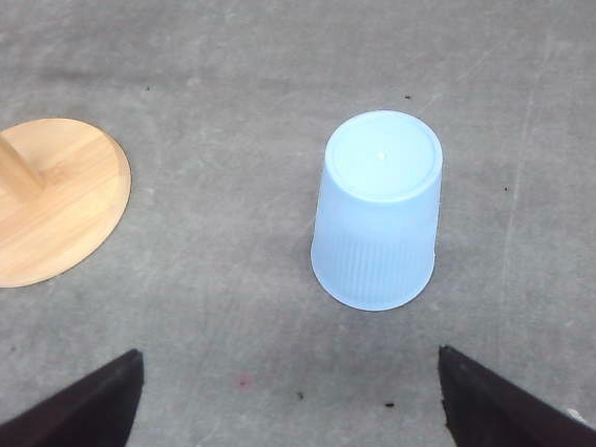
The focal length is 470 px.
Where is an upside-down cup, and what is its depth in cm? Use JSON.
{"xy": [377, 210], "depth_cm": 22.5}
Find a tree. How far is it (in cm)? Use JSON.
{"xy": [36, 200], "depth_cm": 35.9}
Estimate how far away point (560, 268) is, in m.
0.311
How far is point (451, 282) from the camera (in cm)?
31.3
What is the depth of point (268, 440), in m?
0.278
